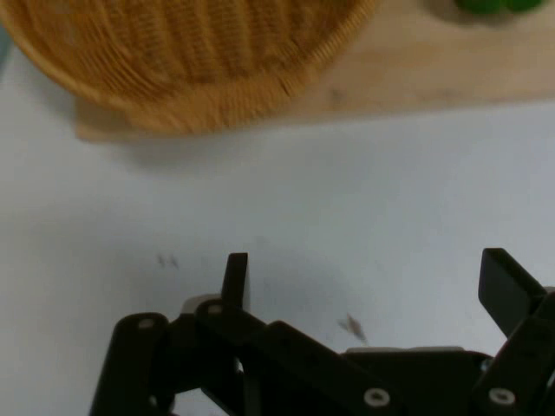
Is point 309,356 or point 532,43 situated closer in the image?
point 309,356

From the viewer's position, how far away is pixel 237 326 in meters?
0.127

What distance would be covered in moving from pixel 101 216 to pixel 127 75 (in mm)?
104

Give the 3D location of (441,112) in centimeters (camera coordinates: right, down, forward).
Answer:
(11.8, -6.8, 37.9)

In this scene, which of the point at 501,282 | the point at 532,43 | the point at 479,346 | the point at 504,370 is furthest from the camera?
the point at 532,43

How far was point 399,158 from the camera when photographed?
1.220 feet

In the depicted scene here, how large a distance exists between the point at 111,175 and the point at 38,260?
0.260 ft

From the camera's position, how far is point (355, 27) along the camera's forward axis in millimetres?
310

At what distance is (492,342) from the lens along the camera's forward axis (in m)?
0.337

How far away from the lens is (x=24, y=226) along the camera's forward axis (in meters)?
0.387

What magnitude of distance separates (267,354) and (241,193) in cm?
27.2

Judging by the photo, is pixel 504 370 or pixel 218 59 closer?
pixel 504 370

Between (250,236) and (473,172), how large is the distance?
161 millimetres

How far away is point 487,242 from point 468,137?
7.6 cm

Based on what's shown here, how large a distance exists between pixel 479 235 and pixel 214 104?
196 millimetres

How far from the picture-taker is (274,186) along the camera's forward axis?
1.232ft

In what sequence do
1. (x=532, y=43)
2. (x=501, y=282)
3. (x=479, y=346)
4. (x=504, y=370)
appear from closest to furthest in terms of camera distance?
(x=504, y=370), (x=501, y=282), (x=479, y=346), (x=532, y=43)

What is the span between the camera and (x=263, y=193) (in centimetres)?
37.5

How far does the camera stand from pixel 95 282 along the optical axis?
0.373 m

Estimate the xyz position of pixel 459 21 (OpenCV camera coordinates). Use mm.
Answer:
(135, -139, 394)

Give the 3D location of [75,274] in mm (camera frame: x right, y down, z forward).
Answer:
(-144, 48, 376)

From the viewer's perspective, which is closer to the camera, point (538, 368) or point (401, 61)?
point (538, 368)

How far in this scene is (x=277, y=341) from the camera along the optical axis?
11.4cm
